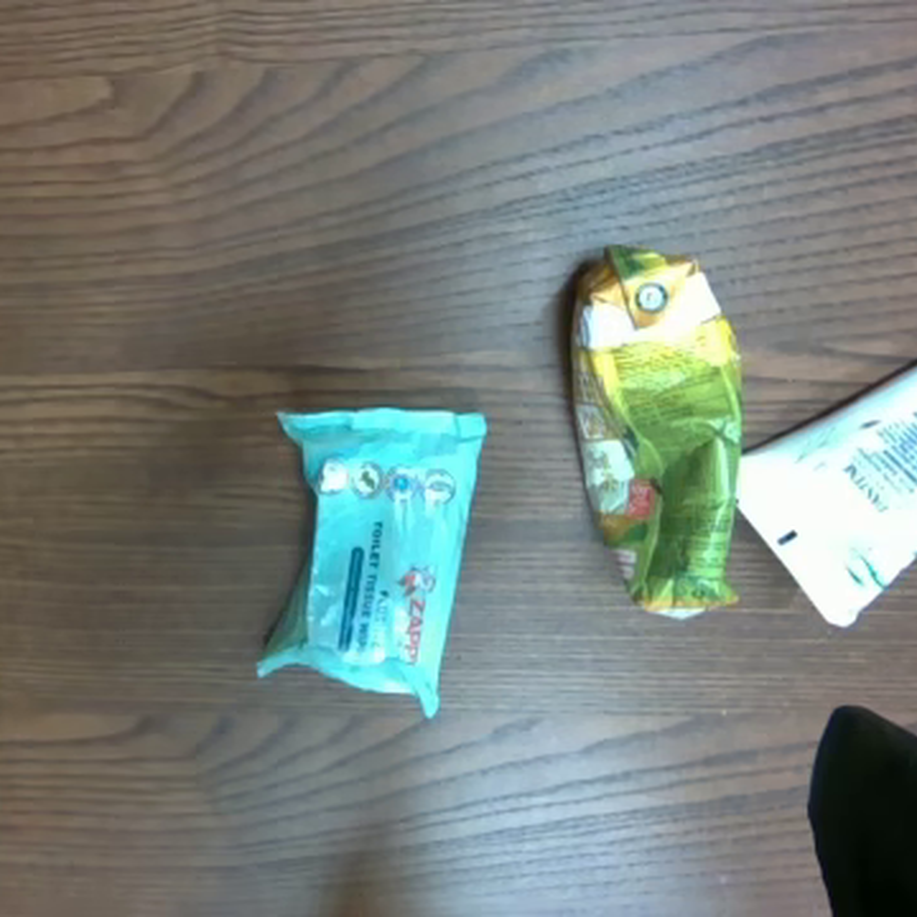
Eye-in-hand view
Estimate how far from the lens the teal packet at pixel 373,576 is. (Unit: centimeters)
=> 33.9 cm.
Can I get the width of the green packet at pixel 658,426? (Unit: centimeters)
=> 6.7 cm.
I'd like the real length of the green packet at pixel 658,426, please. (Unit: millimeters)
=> 130 mm.
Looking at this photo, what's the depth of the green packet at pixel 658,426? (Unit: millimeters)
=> 304 mm.
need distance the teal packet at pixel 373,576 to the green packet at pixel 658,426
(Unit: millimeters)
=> 125 mm.
